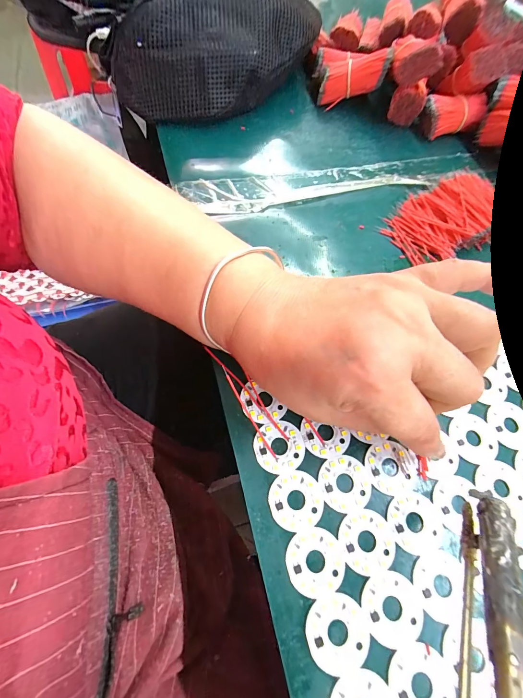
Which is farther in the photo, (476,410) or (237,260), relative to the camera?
(476,410)

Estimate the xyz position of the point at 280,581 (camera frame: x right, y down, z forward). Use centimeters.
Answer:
(1.0, 12.1, 16.0)

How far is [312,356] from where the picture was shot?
0.14 m

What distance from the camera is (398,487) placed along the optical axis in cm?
18.4

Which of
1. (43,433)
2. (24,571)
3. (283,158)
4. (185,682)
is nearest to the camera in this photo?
(24,571)

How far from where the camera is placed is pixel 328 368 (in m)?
0.14

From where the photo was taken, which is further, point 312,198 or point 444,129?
point 444,129

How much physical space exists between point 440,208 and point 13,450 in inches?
13.82

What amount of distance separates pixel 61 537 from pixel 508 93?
1.713 feet

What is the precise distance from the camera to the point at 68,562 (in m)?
0.14

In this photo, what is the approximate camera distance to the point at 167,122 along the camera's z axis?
0.32 meters

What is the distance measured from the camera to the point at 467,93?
1.094ft

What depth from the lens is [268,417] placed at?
0.645 feet

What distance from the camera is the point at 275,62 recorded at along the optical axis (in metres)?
0.32

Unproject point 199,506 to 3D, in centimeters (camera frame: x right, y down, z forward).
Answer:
(-6.1, 15.7, 30.5)

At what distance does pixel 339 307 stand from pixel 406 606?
0.16m

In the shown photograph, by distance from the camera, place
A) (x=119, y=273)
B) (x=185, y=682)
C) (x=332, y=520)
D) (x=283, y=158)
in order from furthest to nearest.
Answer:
(x=283, y=158)
(x=185, y=682)
(x=119, y=273)
(x=332, y=520)

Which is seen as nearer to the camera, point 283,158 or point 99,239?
point 99,239

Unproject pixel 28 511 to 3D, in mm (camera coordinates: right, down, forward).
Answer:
(-99, 69, 130)

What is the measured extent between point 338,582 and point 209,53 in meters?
0.44

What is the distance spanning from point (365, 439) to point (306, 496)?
52 mm

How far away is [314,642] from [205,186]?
336 mm

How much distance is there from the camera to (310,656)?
148 millimetres
